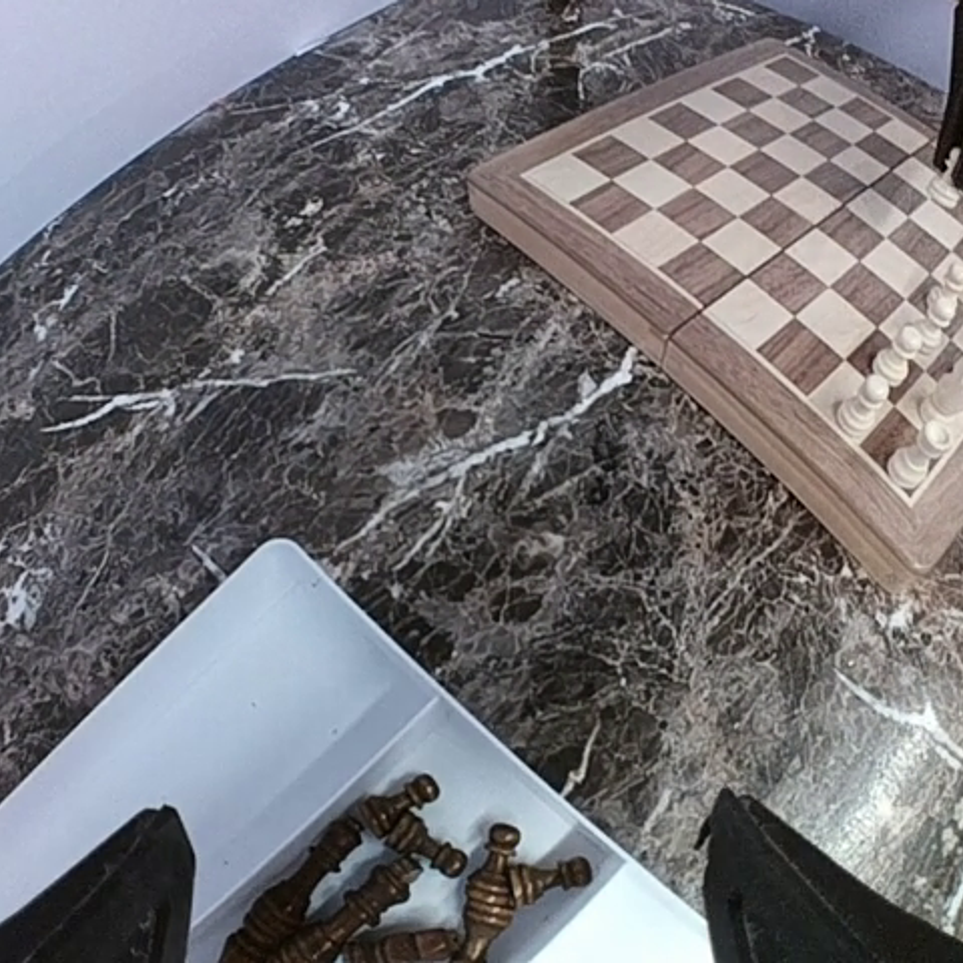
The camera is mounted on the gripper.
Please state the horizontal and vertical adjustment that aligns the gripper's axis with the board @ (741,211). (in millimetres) It's 150 mm right and 88 mm up in the gripper's frame.
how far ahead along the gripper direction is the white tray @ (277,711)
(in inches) 5.0 in more.
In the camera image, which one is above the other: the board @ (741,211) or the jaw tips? The board @ (741,211) appears above the jaw tips in the camera image.
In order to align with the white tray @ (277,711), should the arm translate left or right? The white tray @ (277,711)? left.
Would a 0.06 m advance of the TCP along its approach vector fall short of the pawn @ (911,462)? yes
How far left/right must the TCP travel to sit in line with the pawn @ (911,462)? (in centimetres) Close to 18.1 cm right.
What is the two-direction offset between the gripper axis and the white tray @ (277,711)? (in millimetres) Go 61 mm left and 90 mm down.
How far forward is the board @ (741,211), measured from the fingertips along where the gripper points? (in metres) Close to 0.269 m.
